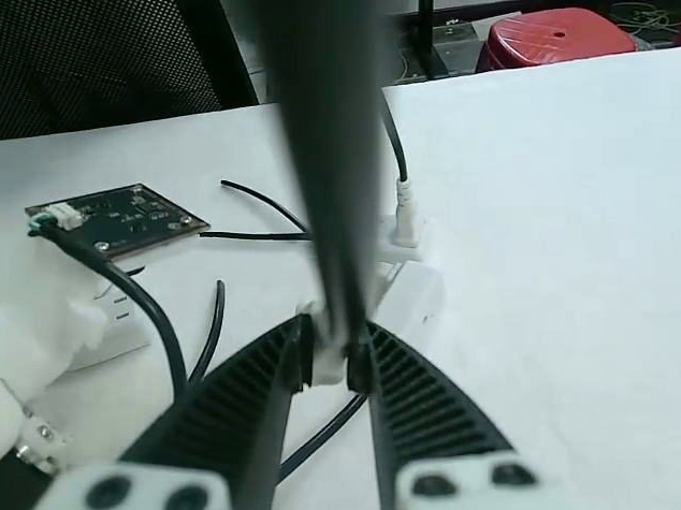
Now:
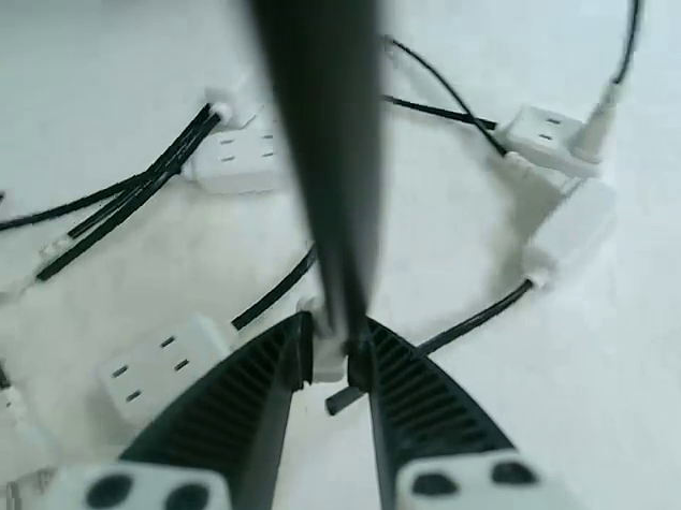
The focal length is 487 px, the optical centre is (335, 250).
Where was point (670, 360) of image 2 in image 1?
[526, 403]
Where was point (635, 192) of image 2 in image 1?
[461, 262]
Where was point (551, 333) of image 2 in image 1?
hidden
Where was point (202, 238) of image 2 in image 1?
[73, 413]
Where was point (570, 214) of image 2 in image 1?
[396, 296]
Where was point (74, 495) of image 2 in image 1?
on the gripper
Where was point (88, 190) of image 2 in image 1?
out of view
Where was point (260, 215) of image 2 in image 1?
[130, 373]
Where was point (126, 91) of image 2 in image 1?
out of view
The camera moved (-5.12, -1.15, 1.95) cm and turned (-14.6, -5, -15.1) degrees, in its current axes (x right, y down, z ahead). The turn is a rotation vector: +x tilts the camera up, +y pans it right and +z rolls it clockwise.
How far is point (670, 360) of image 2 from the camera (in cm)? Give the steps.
Match in image 1: (526, 403)
Lens distortion: small
With the camera's turn undone = (526, 403) rotated by (14.6, 5, 15.1) degrees = (534, 326)
Shift in x = 534 - 670 = -136 px
Pixels from centre = 534 - 335 = 199 px
Depth = (focal length * move right - pixels from centre * move ahead) / shift = (487 * (-5.12) - 199 * 1.95) / (-136) = (-2493.44 - 388.05) / (-136) = -2881.49 / (-136) = 21.2 cm
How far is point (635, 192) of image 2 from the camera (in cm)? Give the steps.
Match in image 1: (461, 262)
Lens distortion: small
With the camera's turn undone = (461, 262) rotated by (14.6, 5, 15.1) degrees = (519, 176)
Shift in x = 519 - 635 = -116 px
Pixels from centre = 519 - 335 = 184 px
Depth = (focal length * move right - pixels from centre * move ahead) / shift = (487 * (-5.12) - 184 * 1.95) / (-116) = (-2493.44 - 358.8) / (-116) = -2852.24 / (-116) = 24.6 cm
